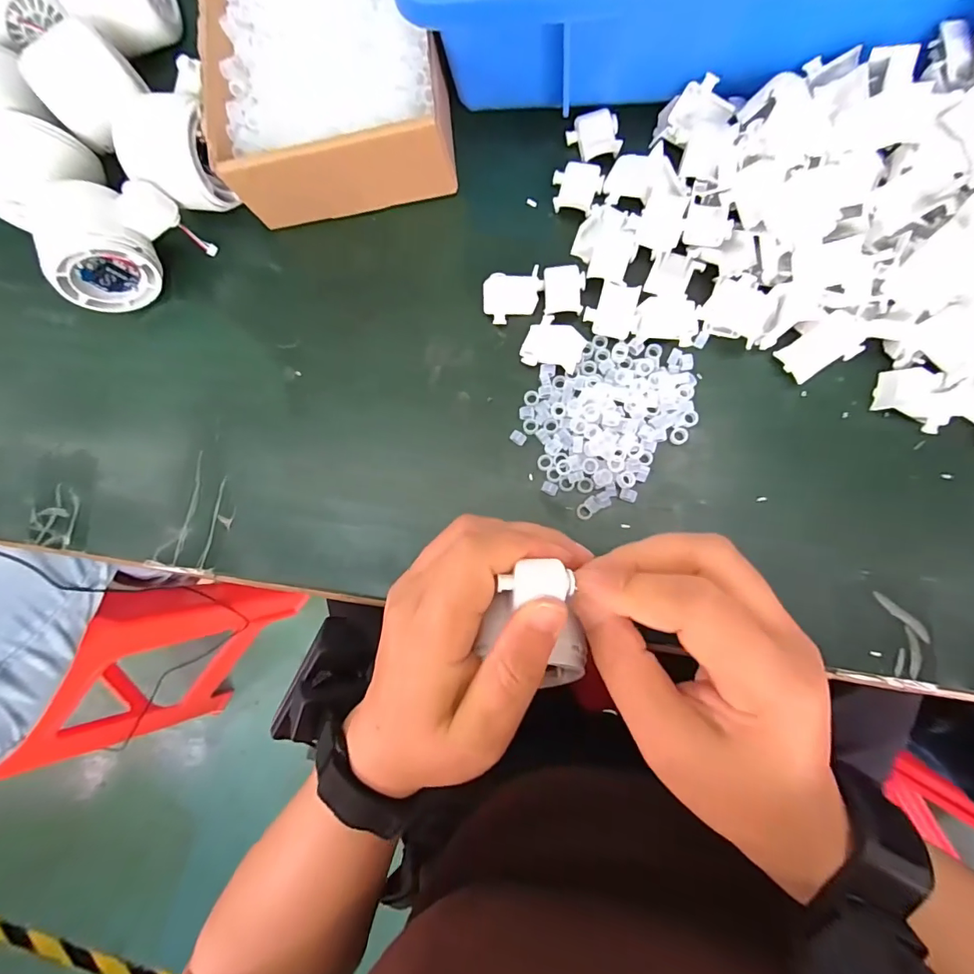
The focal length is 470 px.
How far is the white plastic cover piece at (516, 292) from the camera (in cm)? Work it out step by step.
Opposite edges: (482, 288), (543, 288)
Real span ≈ 3.6 cm
Span in pixels = 543 − 482 = 61 px
Distance from the camera = focal length × real span ÷ span in pixels = 470 × 3.6 ÷ 61 = 27.7 cm
